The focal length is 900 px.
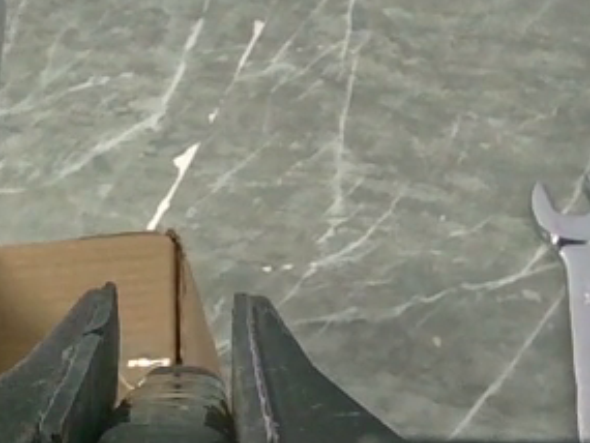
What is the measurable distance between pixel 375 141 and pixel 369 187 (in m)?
0.03

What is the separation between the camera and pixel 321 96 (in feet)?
1.79

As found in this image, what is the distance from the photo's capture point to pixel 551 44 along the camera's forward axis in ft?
1.86

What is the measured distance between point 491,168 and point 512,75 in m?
0.08

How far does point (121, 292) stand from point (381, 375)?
21.7 centimetres

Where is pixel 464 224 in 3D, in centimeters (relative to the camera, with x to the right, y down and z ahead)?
(8.8, 0.1, 48.5)

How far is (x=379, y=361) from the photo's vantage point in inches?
17.19

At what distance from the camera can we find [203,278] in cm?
46.9

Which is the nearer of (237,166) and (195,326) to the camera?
(195,326)

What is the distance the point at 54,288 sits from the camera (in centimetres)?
24.2

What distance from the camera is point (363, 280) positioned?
1.528 ft

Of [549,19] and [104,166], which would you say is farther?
[549,19]

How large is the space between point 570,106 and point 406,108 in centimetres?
9.3

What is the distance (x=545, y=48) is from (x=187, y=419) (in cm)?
50.3

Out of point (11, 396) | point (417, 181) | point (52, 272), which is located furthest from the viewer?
point (417, 181)

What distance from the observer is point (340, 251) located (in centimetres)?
47.7

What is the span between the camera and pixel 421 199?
0.50 meters

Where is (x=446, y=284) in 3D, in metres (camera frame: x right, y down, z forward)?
(0.075, 0.032, 0.462)

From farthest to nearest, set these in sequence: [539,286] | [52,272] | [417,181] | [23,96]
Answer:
[23,96], [417,181], [539,286], [52,272]

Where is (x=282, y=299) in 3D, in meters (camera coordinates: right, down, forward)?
(-0.007, 0.039, 0.460)

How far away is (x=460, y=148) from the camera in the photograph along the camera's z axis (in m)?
0.52

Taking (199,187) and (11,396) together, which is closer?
(11,396)

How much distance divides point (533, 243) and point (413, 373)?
0.10m
